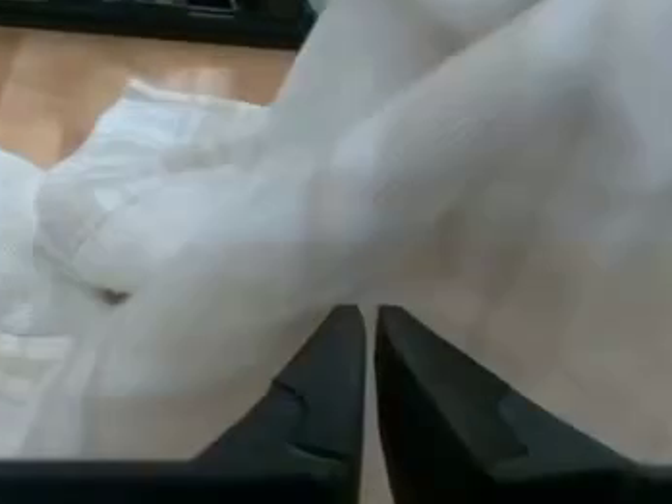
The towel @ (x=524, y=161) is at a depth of 4.3 in.
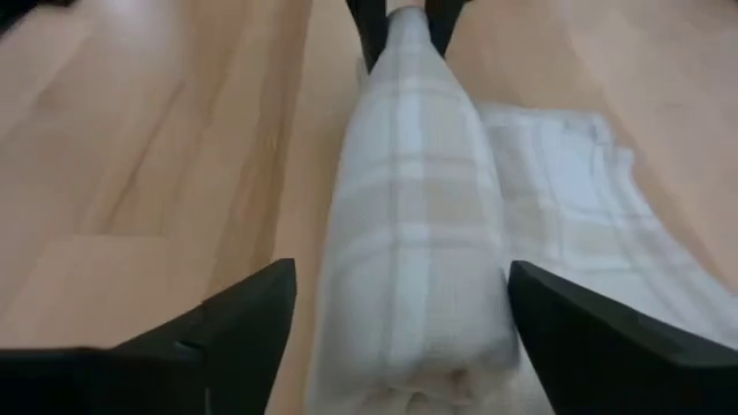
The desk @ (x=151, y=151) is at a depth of 7.7 in.
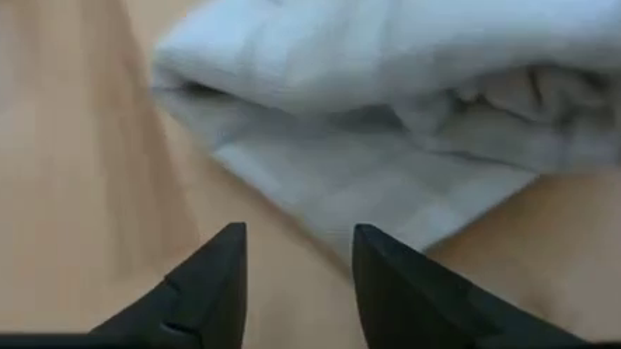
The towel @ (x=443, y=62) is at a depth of 3.6 in.
